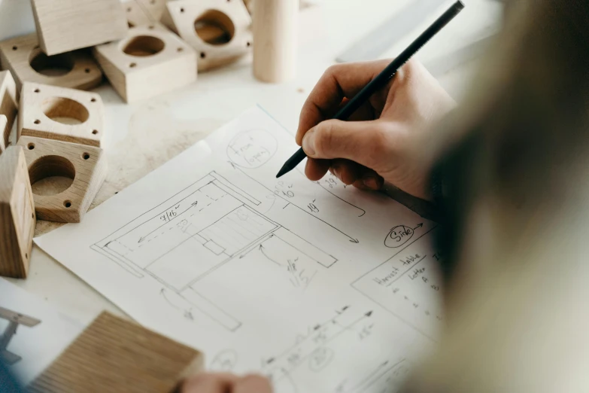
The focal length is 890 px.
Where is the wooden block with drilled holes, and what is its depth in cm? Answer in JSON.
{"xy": [147, 62], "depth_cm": 73.4}
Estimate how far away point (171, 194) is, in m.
0.660
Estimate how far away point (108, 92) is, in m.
0.752
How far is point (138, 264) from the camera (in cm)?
60.7
